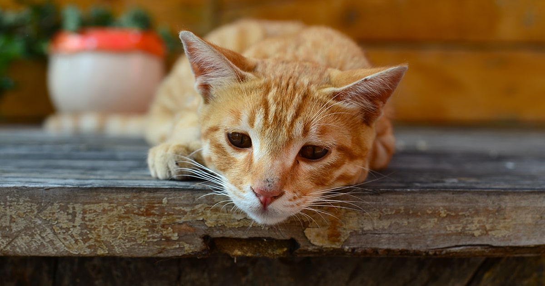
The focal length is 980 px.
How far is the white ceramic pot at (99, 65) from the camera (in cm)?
90.7
